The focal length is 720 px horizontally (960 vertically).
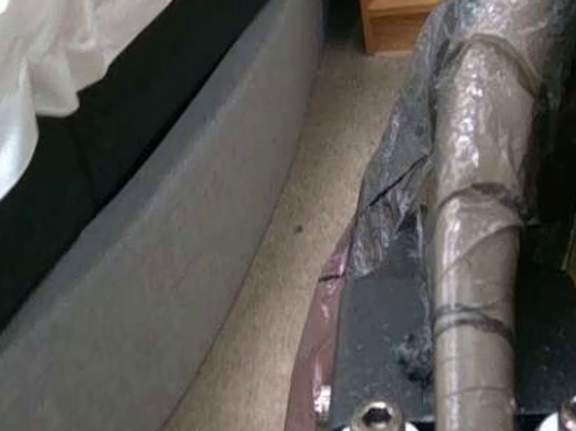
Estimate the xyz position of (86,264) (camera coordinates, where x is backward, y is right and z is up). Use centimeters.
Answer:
(-65.4, -17.1, -3.1)

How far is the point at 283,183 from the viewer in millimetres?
1026

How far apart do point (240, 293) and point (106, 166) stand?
0.820 ft

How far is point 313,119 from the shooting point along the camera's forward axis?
3.713 feet

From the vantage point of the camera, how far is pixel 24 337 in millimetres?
600

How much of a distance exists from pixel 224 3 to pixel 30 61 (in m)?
0.416

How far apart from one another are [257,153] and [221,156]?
0.321 feet

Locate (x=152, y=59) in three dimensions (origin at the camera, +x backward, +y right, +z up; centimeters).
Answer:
(-74.0, -13.1, 11.7)

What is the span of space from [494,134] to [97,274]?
589 mm

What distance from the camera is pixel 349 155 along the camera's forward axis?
3.430ft

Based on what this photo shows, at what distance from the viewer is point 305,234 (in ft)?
3.078

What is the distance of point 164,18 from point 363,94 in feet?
1.522

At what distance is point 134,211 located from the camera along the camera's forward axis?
0.704 meters

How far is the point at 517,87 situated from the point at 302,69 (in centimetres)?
101.0

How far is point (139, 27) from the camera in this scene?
66.8cm

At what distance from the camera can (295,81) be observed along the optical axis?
1.065 meters

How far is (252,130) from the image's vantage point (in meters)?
0.917

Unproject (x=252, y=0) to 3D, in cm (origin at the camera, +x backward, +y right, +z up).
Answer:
(-95.1, -4.3, 21.1)
